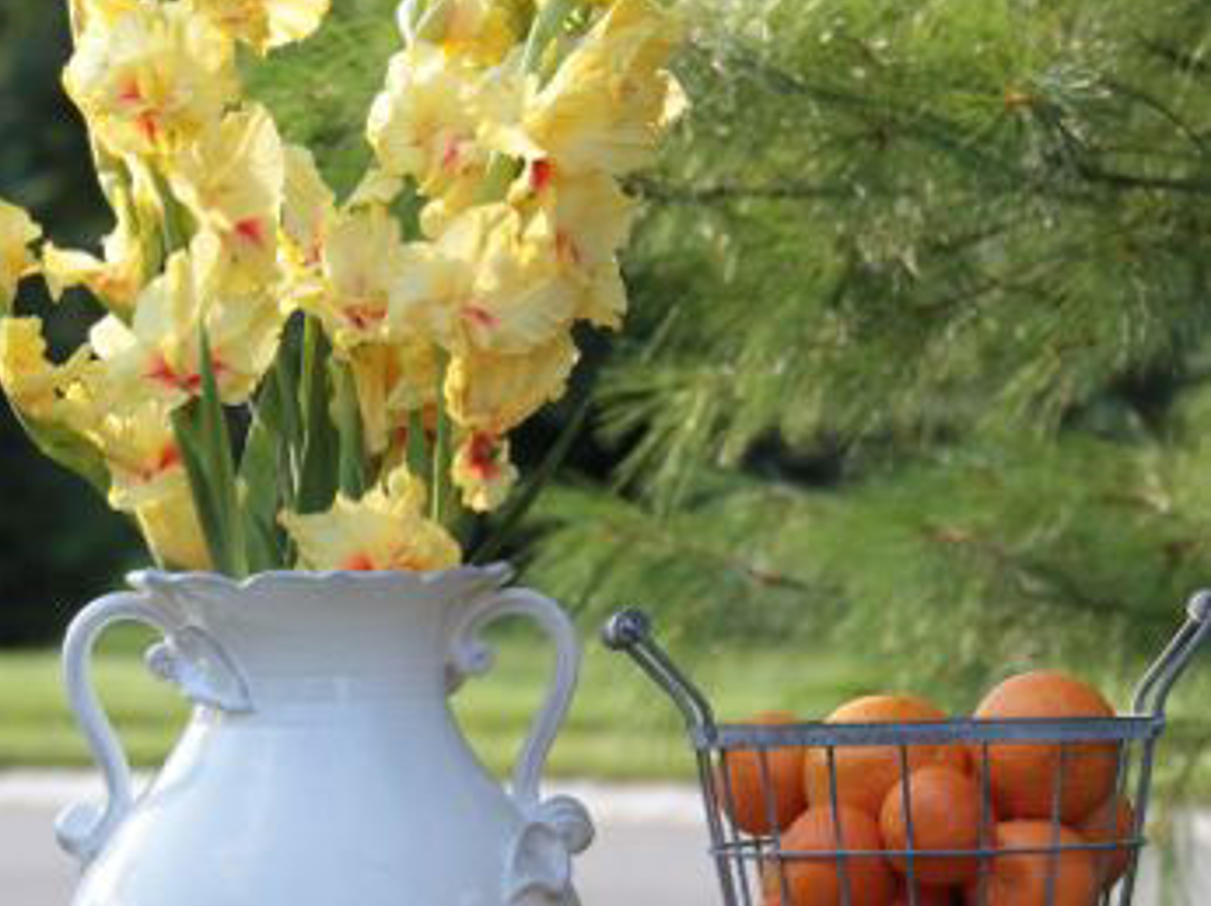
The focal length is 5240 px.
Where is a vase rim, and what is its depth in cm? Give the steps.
Location: (327, 578)
Opposite edges: (127, 582), (512, 571)
Span in the image = sqrt((512 - 127)**2 + (582 - 571)**2) = 385 px
Real span ~ 19.5 cm
Depth = focal length * real span / span in the image = 5240 * 19.5 / 385 = 265.4 cm
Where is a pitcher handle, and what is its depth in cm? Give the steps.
Location: (530, 764)
Opposite edges: (516, 589), (554, 893)
Span in the image = sqrt((554 - 516)**2 + (893 - 589)**2) = 306 px
Real span ~ 15.6 cm
Depth = focal length * real span / span in the image = 5240 * 15.6 / 306 = 267.1 cm
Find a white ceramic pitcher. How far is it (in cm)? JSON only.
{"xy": [330, 869], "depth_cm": 260.4}
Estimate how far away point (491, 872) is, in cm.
263.4
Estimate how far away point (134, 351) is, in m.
2.624
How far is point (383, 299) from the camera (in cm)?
260.4
